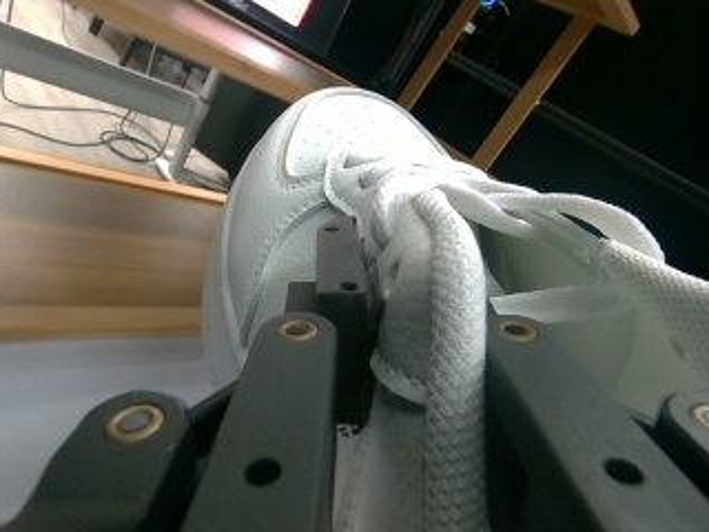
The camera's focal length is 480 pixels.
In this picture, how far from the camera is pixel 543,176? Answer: 131.2 cm.
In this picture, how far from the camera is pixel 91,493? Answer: 4.9 cm.
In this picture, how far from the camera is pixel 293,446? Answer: 5.4 cm.
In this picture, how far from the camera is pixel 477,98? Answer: 148.6 cm.
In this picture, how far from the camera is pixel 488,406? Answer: 7.3 cm.
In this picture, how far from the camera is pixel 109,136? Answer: 214.9 cm.
